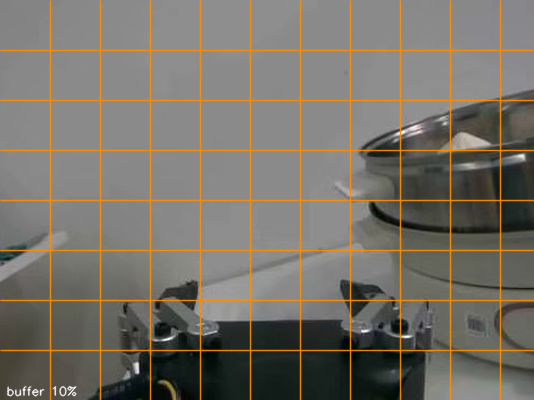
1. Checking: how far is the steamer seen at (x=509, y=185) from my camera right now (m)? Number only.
0.289
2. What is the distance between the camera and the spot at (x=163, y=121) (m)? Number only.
0.677
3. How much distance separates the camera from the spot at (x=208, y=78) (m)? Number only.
0.664
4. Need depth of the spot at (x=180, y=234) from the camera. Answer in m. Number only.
0.728
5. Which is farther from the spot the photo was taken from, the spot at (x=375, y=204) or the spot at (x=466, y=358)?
spot at (x=375, y=204)
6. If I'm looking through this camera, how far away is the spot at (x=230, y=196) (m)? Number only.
0.716
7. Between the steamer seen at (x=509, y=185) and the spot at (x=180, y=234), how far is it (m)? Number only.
0.579
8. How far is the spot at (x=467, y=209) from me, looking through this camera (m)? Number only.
0.315
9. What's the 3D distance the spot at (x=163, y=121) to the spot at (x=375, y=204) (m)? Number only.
0.435
